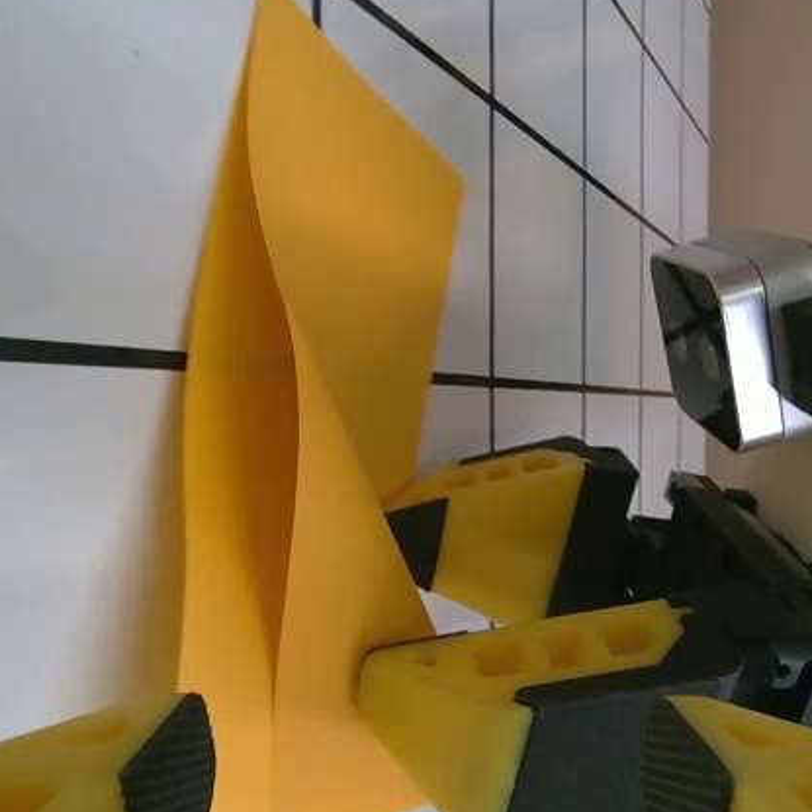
Hey, is the paper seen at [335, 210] within 22 centimetres of your fingertips right now?
Yes
